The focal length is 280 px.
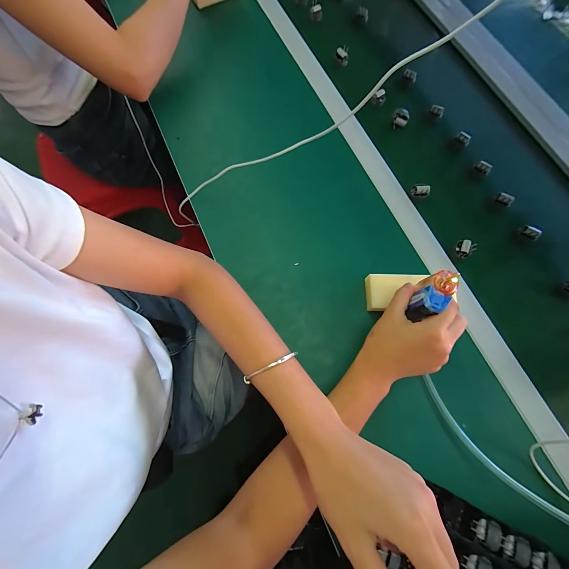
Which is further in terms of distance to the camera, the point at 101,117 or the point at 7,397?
the point at 101,117

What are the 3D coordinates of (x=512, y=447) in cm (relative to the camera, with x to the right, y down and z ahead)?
(29.6, 21.2, 35.8)

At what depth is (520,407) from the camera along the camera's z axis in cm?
36.1

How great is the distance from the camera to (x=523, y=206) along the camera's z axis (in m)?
0.474

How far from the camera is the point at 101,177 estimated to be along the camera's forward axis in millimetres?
670

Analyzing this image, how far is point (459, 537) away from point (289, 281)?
36.8cm

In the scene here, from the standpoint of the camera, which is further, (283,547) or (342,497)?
(283,547)

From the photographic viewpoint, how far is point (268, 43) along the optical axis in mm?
550

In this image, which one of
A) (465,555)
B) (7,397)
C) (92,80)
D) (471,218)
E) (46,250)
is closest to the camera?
(7,397)

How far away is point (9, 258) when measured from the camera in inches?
7.19

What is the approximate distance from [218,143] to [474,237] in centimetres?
47.8

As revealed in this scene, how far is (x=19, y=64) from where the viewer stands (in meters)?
0.450

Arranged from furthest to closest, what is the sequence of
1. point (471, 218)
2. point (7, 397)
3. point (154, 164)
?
point (154, 164) > point (471, 218) > point (7, 397)

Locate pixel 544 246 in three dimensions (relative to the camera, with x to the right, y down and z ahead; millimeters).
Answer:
(441, -64, 467)

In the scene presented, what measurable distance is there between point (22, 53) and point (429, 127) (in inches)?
27.84

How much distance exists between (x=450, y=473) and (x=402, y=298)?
0.220m

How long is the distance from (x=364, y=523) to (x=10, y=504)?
0.224 m

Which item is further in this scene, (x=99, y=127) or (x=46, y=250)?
(x=99, y=127)

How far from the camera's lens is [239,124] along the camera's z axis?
51.5cm

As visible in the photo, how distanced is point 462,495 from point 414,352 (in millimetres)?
185

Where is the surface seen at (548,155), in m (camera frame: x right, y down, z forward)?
(0.501, -0.244, 0.523)

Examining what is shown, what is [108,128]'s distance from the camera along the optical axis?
590mm

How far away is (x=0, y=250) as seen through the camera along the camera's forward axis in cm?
17.7
